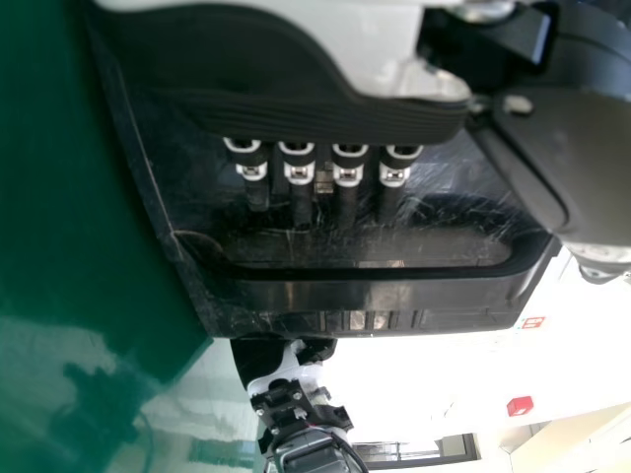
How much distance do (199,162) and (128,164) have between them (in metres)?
0.038

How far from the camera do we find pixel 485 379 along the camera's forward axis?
1.013 meters

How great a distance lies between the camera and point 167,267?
24.2cm

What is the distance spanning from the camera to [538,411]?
108.7 centimetres

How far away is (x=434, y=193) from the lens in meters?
0.181

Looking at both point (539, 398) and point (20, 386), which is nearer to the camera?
point (20, 386)

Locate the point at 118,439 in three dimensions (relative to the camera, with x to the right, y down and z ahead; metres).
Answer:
(-0.107, 0.111, 0.166)

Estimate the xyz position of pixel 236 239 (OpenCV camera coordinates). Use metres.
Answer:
(-0.047, 0.006, 0.204)

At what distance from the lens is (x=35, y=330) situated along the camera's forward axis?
0.118 m

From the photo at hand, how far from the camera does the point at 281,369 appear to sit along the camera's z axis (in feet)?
0.964

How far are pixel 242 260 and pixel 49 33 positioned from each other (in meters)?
0.150

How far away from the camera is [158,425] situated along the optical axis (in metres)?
0.212

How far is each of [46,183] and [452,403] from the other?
1.205 m

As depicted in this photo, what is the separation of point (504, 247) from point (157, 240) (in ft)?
0.679

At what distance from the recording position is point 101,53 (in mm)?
137

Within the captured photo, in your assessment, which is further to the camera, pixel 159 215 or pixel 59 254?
pixel 159 215

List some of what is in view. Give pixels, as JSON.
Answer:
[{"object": "handle", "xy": [365, 293]}]

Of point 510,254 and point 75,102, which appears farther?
point 510,254
